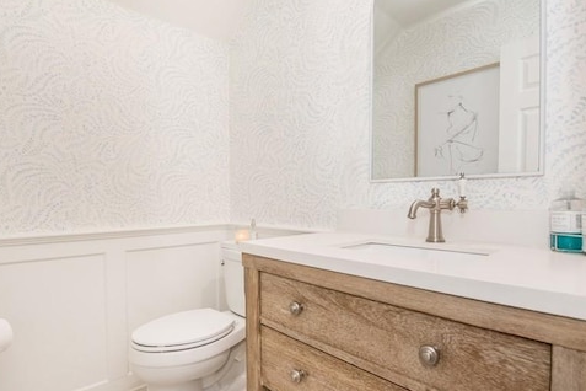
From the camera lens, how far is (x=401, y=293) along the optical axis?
0.69 m

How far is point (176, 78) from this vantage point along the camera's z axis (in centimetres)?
183

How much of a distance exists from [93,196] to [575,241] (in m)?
1.79

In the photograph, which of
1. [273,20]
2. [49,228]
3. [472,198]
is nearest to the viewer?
[472,198]

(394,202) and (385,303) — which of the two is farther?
(394,202)

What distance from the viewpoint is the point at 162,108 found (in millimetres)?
1775

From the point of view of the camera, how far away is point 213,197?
200cm

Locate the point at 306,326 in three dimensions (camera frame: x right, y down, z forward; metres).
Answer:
(0.03, 0.35, 0.88)

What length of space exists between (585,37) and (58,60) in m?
1.92

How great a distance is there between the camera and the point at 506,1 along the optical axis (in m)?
1.12

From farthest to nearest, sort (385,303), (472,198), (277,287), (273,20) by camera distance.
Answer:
(273,20)
(472,198)
(277,287)
(385,303)

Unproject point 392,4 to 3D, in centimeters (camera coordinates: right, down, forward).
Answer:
(38, -75, 137)

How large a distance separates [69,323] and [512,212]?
183 cm

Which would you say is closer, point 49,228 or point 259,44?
point 49,228

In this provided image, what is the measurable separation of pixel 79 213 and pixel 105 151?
1.07ft

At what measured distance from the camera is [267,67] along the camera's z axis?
182cm

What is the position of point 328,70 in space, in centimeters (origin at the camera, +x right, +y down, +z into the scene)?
(15, -56, 154)

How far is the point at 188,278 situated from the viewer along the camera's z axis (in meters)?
1.87

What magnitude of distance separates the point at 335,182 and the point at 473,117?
569 millimetres

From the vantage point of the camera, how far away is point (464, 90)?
1195 mm

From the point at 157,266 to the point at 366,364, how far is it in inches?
53.3

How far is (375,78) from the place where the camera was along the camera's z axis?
140 centimetres
